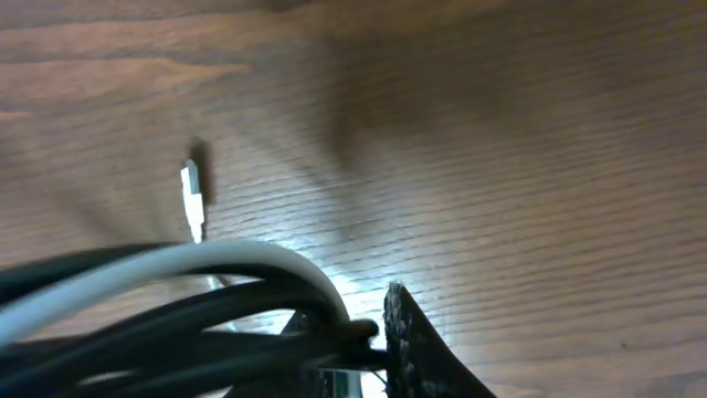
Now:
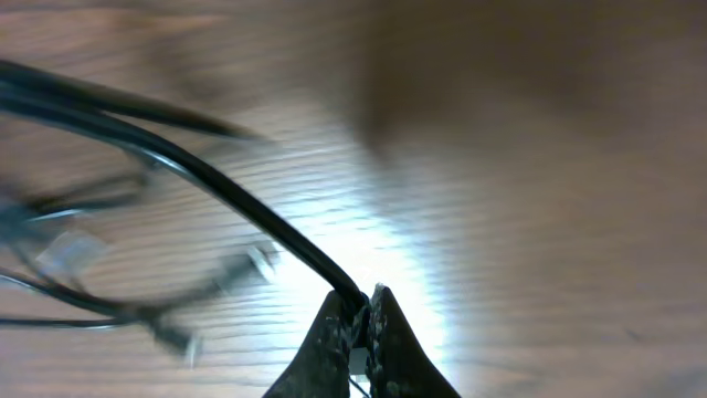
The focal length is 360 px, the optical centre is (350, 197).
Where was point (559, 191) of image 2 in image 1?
[550, 214]
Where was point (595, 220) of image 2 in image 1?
[583, 239]
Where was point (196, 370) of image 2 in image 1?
out of view
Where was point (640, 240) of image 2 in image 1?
[622, 255]
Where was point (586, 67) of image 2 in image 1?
[565, 107]
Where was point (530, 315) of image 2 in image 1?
[532, 330]
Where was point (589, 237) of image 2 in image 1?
[579, 254]
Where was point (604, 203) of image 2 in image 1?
[590, 224]
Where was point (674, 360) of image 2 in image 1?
[662, 366]
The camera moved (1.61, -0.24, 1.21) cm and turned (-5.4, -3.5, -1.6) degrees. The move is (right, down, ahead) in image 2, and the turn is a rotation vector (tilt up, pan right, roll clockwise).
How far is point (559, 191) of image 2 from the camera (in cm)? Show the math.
In image 1: (550, 214)
Lens distortion: small
Without the rotation = (550, 214) rotated by (5.4, 3.5, 1.6) degrees = (580, 186)
Shift in x = 580 − 559 = 21 px
Pixels from centre = 580 − 350 = 230 px
Depth = (focal length × move right − pixels from centre × move ahead) ÷ shift = (360 × 1.61 − 230 × 1.21) ÷ 21 = (579.6 − 278.3) ÷ 21 = 301.3 ÷ 21 = 14.3 cm
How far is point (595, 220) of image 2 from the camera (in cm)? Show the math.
In image 1: (583, 239)
Lens distortion: small
Without the rotation = (583, 239) rotated by (5.4, 3.5, 1.6) degrees = (613, 213)
Shift in x = 613 − 595 = 18 px
Pixels from centre = 613 − 350 = 263 px
Depth = (focal length × move right − pixels from centre × move ahead) ÷ shift = (360 × 1.61 − 263 × 1.21) ÷ 18 = (579.6 − 318.23) ÷ 18 = 261.37 ÷ 18 = 14.5 cm
